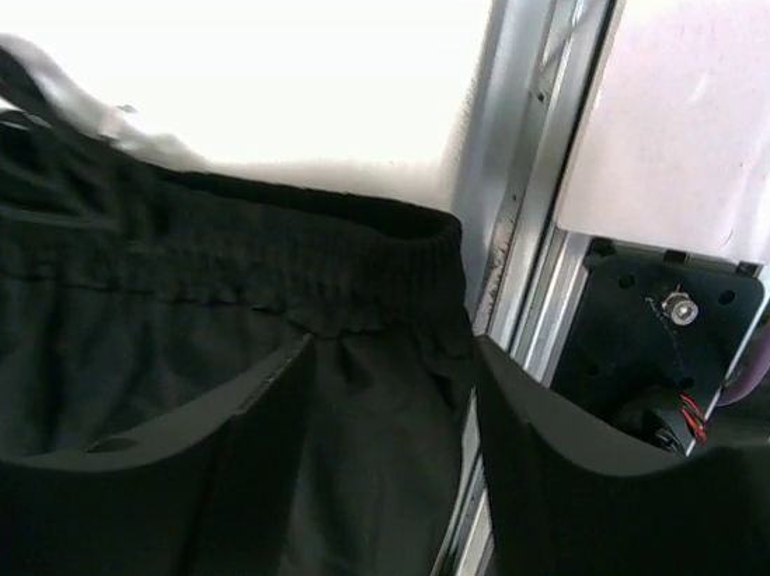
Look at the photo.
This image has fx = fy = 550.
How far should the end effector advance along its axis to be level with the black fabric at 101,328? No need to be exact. About 0.03m.
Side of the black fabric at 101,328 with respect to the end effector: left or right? Pretty sure it's left.
